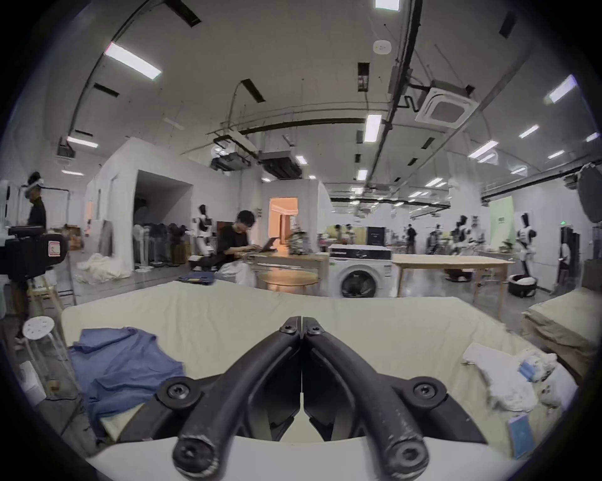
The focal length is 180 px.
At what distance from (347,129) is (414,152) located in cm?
376.2

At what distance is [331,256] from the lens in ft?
5.288

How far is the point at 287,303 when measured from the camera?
0.957 metres

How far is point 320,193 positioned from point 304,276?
5.557m

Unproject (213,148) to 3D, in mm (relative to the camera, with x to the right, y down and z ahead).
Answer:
(-3315, -3516, 5699)

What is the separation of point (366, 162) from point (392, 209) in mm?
2632

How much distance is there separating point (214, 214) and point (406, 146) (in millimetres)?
8606

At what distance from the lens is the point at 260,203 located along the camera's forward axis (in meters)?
7.017

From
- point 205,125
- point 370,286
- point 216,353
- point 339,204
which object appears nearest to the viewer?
point 216,353

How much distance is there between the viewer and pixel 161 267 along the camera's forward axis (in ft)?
11.841

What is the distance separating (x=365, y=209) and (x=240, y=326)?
342.67 inches

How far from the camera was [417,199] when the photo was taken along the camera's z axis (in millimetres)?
7708

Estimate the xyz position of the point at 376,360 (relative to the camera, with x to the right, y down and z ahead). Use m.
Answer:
(0.241, 0.383, 0.451)

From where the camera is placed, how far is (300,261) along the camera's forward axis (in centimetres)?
177.0

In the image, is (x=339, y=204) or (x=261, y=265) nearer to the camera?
(x=261, y=265)

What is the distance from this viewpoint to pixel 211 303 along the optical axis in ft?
2.731

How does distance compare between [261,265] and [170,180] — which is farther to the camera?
[170,180]

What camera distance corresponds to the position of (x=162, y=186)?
4269 millimetres

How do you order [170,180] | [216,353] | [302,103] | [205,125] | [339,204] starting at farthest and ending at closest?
1. [339,204]
2. [205,125]
3. [302,103]
4. [170,180]
5. [216,353]

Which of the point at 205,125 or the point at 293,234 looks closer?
the point at 293,234

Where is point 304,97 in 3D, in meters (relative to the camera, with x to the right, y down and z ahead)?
(0.104, -4.526, 4.437)

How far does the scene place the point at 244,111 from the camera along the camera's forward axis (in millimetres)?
5088

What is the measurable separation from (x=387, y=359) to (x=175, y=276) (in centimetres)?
403.0
